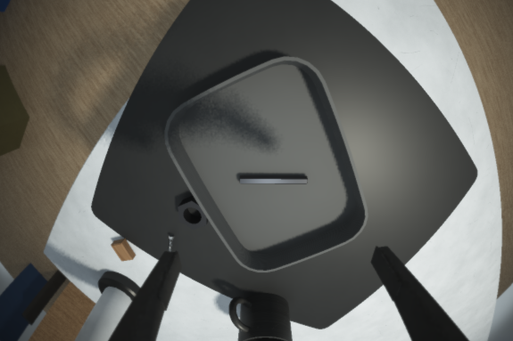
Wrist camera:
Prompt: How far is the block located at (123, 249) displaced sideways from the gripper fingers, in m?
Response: Just about 0.200 m to the left.

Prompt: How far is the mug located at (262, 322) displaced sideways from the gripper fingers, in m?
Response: Just about 0.012 m to the left.

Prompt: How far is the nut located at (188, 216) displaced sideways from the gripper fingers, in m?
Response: Just about 0.092 m to the left.

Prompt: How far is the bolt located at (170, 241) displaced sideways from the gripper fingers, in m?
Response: Just about 0.125 m to the left.

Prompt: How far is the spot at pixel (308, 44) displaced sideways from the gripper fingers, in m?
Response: Just about 0.037 m to the right.

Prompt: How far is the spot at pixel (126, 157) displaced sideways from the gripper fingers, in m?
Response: Just about 0.165 m to the left.

